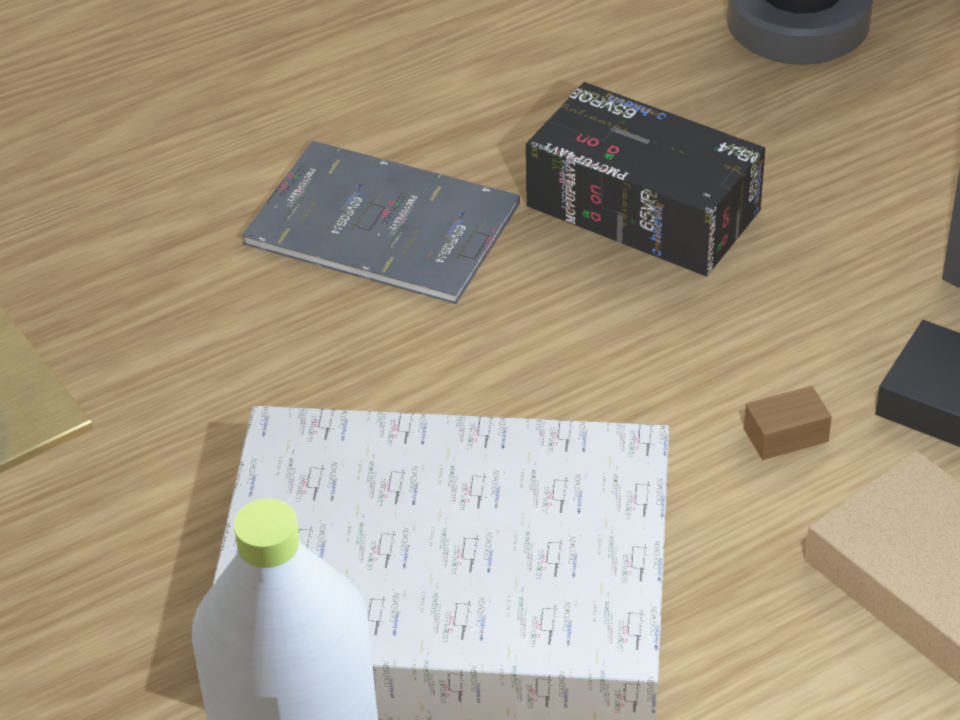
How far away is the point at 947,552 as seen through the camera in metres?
1.421

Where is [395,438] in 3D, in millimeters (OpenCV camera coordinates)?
(-54, 51, 1473)

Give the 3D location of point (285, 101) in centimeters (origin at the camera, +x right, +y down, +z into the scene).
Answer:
(-15.4, -20.4, 180.9)

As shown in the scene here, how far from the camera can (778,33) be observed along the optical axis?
1804 millimetres

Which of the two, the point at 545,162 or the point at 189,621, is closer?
the point at 189,621

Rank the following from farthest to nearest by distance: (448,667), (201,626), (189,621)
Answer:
(189,621) > (448,667) > (201,626)

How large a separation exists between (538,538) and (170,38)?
659 mm

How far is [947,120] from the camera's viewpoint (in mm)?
1770

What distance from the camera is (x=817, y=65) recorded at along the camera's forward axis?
5.981 feet

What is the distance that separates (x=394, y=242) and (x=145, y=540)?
31.6 cm

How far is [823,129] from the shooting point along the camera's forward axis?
1.767m

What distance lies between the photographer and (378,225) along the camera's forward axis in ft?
5.536

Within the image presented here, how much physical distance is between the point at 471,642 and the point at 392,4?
71.5 centimetres

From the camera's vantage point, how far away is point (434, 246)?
167.0 cm

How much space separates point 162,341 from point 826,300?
1.552 feet

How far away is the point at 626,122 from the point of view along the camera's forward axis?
1681 mm

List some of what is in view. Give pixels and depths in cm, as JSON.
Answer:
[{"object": "book", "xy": [382, 221], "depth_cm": 169.0}, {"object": "box", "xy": [645, 177], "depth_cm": 163.7}]

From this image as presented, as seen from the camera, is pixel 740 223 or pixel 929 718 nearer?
pixel 929 718
